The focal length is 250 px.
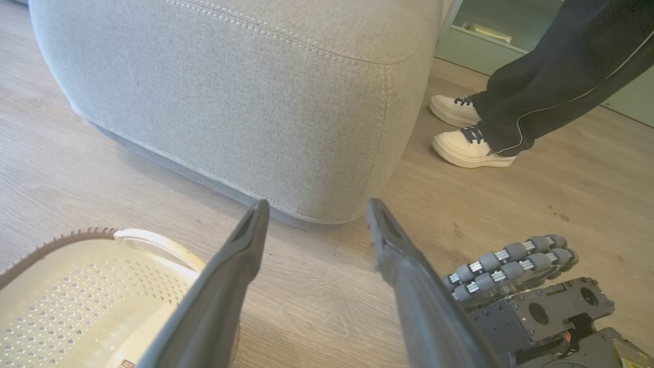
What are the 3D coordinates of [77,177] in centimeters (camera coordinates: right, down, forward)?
(-47.5, 0.3, 46.3)

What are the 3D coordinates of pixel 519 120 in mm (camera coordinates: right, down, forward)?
(512, -146, 645)

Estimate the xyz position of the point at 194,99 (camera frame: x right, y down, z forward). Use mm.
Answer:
(-153, -90, 293)

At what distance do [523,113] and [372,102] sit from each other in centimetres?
60.5

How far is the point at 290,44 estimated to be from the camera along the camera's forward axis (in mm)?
238

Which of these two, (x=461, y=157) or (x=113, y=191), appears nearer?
(x=113, y=191)

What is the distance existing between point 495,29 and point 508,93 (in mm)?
936

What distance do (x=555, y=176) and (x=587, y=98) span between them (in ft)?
1.29

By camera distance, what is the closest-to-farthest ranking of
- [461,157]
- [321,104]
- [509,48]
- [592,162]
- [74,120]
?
[321,104] → [74,120] → [461,157] → [592,162] → [509,48]

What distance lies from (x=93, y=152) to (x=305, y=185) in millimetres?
506

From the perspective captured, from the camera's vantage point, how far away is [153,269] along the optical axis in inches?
11.05

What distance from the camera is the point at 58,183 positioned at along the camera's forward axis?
0.45 metres

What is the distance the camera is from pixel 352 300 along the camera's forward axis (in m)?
0.41

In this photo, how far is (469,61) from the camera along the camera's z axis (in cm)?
135.9

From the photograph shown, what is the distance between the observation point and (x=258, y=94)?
0.855 feet

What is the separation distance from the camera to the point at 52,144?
50.1 cm

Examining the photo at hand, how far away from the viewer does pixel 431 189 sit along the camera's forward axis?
65.5 centimetres

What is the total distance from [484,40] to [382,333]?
149.8cm

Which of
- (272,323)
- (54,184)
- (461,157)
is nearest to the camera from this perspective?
(272,323)

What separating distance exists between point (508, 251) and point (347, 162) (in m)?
0.23

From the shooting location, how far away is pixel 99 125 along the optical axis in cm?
41.1

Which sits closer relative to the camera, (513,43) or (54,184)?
(54,184)

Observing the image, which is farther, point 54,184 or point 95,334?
point 54,184
